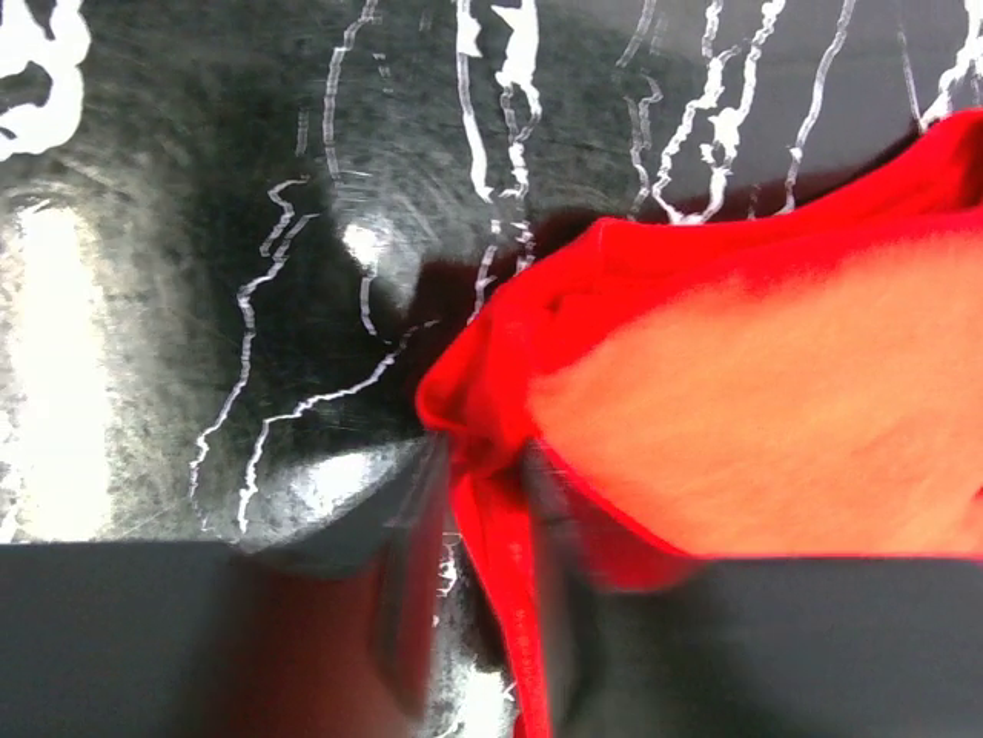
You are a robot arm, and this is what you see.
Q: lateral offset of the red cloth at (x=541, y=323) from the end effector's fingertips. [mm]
14 millimeters to the right

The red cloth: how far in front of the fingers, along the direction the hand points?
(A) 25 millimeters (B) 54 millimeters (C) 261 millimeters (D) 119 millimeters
A

